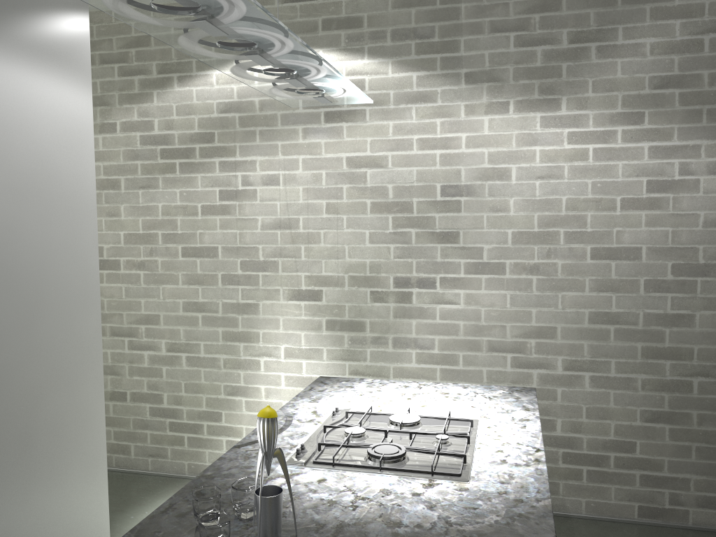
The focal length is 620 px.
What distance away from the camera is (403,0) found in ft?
11.4

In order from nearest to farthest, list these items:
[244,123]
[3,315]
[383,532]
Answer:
[383,532], [3,315], [244,123]

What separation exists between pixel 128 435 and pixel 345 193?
7.12 feet

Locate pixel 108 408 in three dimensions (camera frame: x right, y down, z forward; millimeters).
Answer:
(-1658, 933, 4125)

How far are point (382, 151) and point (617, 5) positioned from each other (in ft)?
4.68

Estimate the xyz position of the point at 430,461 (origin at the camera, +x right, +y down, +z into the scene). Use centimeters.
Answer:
(20, 53, 170)

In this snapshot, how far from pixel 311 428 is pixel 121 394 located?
2542 millimetres

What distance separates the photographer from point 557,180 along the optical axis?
3.34 m

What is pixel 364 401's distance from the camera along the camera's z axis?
7.56 feet

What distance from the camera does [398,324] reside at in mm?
3606

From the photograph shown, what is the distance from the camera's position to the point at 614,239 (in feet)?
10.8

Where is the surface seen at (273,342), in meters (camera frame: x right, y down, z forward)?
(-0.52, 0.45, 3.80)

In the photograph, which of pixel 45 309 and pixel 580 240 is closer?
pixel 45 309

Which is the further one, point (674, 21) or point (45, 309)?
point (674, 21)

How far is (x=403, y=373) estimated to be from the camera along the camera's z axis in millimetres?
3623

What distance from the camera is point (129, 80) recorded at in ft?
12.8

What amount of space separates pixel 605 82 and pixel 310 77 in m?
2.16

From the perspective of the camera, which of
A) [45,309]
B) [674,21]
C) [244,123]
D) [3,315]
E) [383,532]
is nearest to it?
[383,532]

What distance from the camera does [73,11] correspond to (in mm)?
2613

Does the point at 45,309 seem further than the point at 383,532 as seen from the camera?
Yes

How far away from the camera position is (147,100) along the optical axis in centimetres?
389

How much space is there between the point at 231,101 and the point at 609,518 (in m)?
3.22

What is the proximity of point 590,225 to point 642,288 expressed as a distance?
16.8 inches
